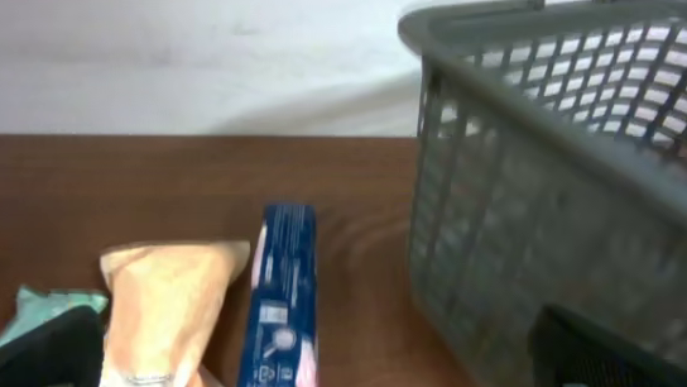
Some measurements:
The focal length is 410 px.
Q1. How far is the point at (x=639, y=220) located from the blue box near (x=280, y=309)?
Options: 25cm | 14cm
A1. 25cm

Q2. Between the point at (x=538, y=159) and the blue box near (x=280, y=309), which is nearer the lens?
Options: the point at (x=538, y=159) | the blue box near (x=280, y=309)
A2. the point at (x=538, y=159)

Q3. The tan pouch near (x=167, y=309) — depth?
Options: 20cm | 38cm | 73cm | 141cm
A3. 38cm

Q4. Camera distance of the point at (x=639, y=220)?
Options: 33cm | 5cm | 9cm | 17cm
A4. 17cm

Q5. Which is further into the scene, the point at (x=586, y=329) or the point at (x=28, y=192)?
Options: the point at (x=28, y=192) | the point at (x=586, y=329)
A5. the point at (x=28, y=192)

